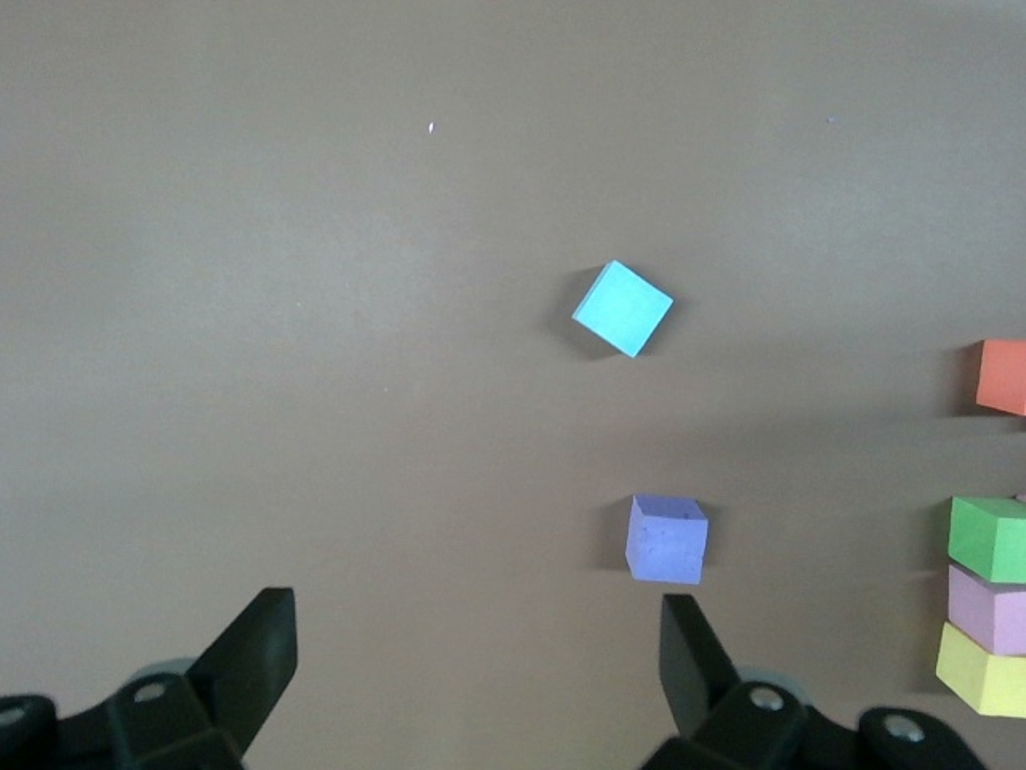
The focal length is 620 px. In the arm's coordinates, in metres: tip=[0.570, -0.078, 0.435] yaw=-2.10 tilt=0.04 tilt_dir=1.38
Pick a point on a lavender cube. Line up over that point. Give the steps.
Lavender cube: at (667, 533)
Where the gripper would land: (526, 410)
Gap right in the picture ≈ 0.125 m
Gap up in the picture ≈ -0.105 m
Picture right, in the arm's axes = (cos(yaw), sin(yaw)) = (cos(-2.10), sin(-2.10)) = (-0.505, -0.863)
Picture up, in the arm's axes = (-sin(yaw), cos(yaw)) = (0.863, -0.505)
Move = gap right × picture right + gap up × picture up = 0.125 × (-0.505, -0.863) + (-0.105) × (0.863, -0.505) = (-0.154, -0.055) m
Target = tip + move = (0.570, -0.078) + (-0.154, -0.055) = (0.416, -0.133) m
Length of the move = √((-0.154)² + (-0.055)²) = 0.164 m
Lined up to begin with (within 0.02 m)? 0.164 ≥ 0.02, so no
